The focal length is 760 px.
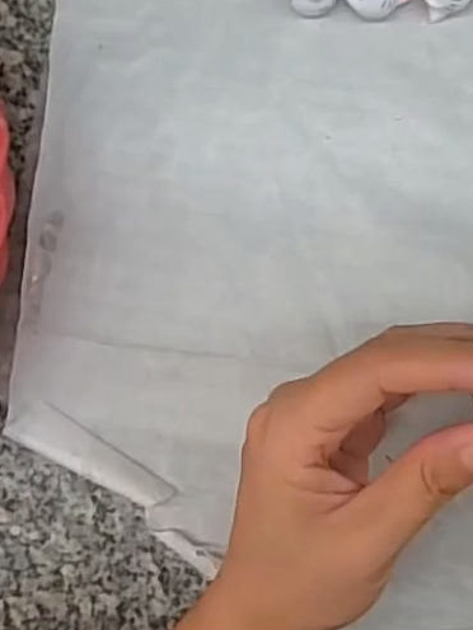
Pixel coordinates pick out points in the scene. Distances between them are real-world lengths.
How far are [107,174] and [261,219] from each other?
6.8 cm

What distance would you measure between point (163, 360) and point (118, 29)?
5.43 inches

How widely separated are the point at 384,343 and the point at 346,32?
0.152 metres

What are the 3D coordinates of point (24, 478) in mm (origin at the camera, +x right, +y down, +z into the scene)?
(-84, 65, 310)

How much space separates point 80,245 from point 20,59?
0.283 feet

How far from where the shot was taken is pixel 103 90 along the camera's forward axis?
12.32 inches

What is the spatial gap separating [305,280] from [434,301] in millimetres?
49

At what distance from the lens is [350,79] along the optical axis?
29.2 cm

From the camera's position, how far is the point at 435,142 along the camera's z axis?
28.3 cm

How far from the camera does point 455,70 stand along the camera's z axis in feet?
0.934

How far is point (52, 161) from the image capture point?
1.027 feet

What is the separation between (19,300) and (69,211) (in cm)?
4.1

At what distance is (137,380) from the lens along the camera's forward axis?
0.979 feet

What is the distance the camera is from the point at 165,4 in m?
0.311

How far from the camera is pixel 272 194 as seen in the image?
11.49 inches

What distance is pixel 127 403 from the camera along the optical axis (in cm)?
30.0

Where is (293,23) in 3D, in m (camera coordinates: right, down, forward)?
(0.023, -0.117, 0.299)

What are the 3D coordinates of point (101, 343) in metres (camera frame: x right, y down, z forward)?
(-0.053, 0.011, 0.301)
